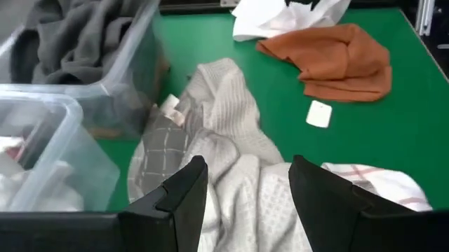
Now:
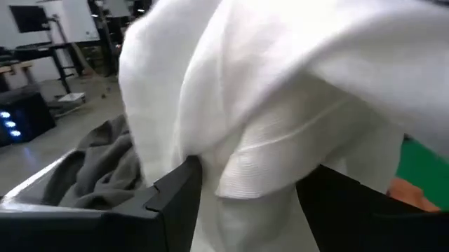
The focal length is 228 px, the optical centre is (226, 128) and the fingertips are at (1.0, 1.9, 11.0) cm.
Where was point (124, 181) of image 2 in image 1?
[90, 59]
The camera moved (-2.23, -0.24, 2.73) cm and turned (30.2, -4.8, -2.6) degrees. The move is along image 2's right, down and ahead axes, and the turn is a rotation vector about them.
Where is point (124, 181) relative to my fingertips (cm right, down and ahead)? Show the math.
In image 1: (90, 59)
Lens distortion: small
Without the rotation = (90, 59) rotated by (-30.2, 4.8, 2.6) degrees = (118, 177)
Parallax in x = 118 - 124 = -6 px, too small to triangulate
Depth by eye: about 31.1 cm
Right of the camera: about -14.0 cm
Down from the camera: about 7.4 cm
From the fingertips = (right, down, depth) - fingertips = (-14.0, 7.4, 31.1) - (1.0, 1.9, 11.0) = (-15.0, 5.5, 20.1) cm
Between the fingers? no
